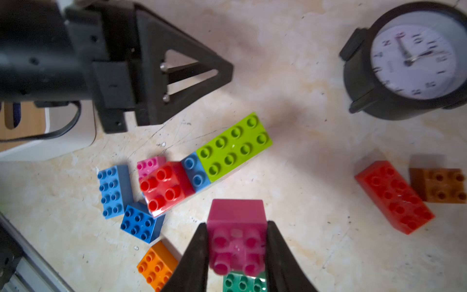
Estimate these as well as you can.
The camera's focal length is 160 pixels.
What's the overall length of the green brick at (245, 139) in cm?
6.0 cm
Would the green brick at (245, 139) go between two walls 1.9 cm apart? Write 1 for yes and 0 for no.
0
Range to the red block at (166, 187) in cm?
13.2 cm
At what distance from the camera does the green brick at (245, 139) appear in cm?
14.0 cm
